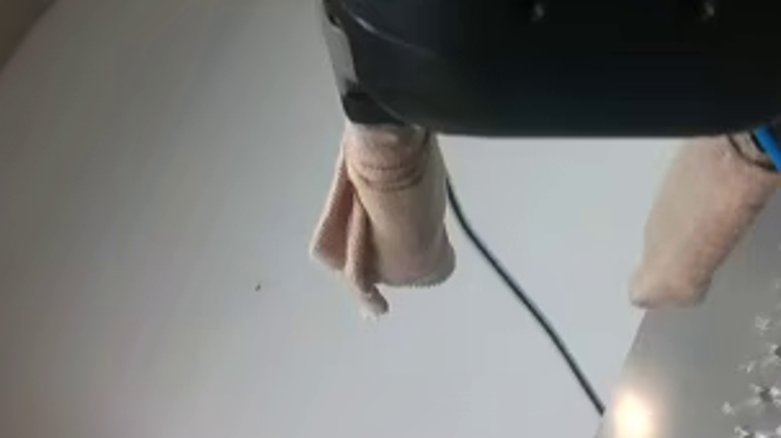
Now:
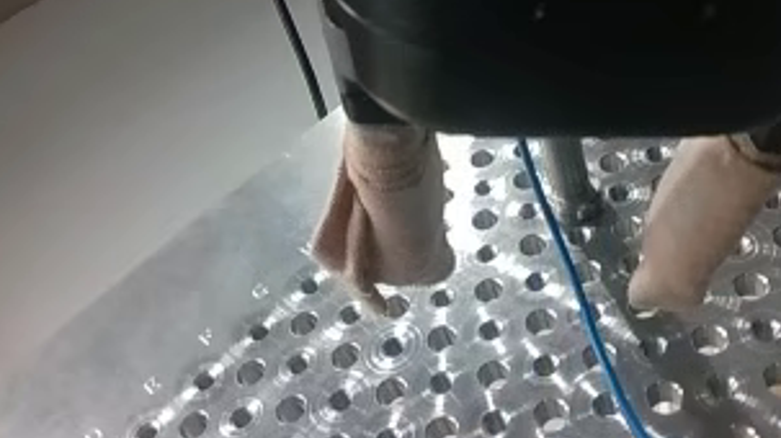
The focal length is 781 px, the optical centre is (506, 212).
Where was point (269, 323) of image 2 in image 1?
out of view
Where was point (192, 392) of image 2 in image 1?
out of view
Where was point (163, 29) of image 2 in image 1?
[137, 84]
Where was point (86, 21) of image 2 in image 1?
[54, 95]
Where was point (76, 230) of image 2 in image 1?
[144, 318]
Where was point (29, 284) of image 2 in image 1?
[124, 383]
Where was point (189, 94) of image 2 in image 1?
[194, 148]
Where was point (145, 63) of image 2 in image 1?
[135, 126]
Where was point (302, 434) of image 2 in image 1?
out of view
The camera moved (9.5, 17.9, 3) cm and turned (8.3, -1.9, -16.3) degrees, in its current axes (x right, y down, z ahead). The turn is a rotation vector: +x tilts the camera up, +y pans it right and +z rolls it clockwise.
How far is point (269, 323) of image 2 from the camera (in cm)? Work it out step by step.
Same point in image 1: out of view, so can't triangulate
Depth ≈ 23.6 cm
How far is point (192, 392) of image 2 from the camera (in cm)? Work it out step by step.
Same point in image 1: out of view, so can't triangulate
Depth ≈ 22.5 cm
